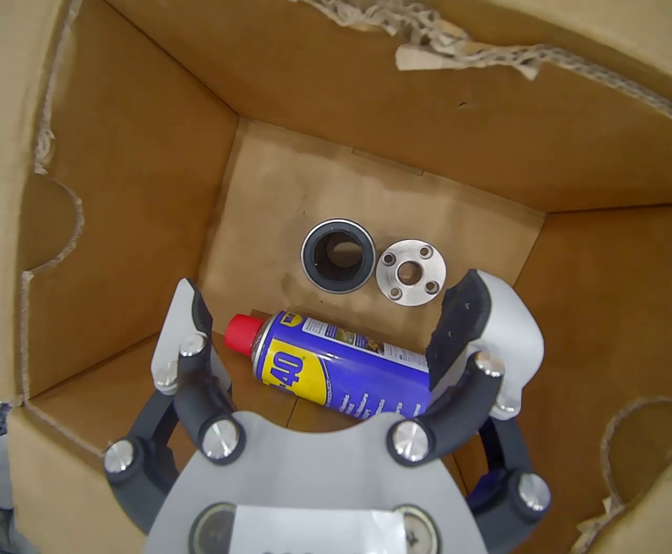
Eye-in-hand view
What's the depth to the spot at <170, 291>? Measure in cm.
Its depth is about 22.6 centimetres.
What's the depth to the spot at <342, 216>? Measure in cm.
Its depth is about 22.6 centimetres.
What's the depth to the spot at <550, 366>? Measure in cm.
Its depth is about 14.9 centimetres.
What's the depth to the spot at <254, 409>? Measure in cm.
Its depth is about 18.7 centimetres.
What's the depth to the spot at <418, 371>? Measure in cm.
Its depth is about 18.6 centimetres.
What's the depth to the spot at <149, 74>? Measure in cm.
Its depth is about 13.7 centimetres.
